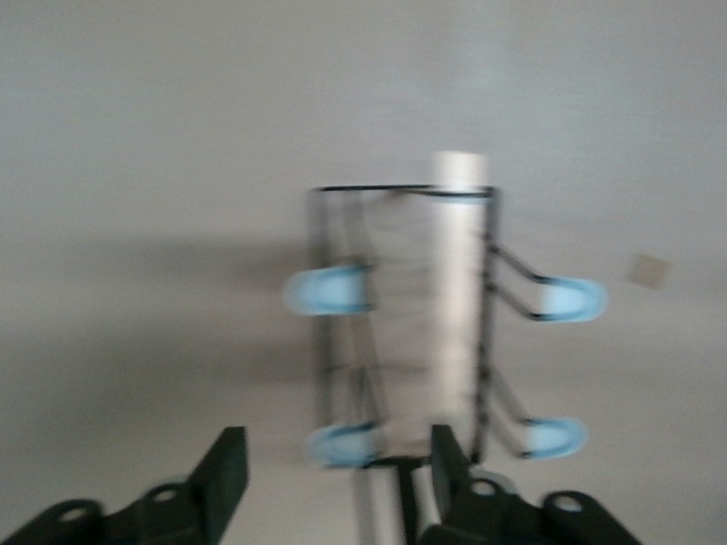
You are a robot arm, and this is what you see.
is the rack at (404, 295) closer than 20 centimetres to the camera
Nope.
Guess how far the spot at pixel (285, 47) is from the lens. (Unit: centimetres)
Approximately 30.7 centimetres.
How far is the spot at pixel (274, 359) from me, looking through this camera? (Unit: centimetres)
Approximately 35.5 centimetres.
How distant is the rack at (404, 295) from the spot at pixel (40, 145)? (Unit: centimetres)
Approximately 29.0 centimetres.
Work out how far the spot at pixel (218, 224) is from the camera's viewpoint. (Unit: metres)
Approximately 0.331 metres.
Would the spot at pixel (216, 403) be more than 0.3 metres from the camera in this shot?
Yep.
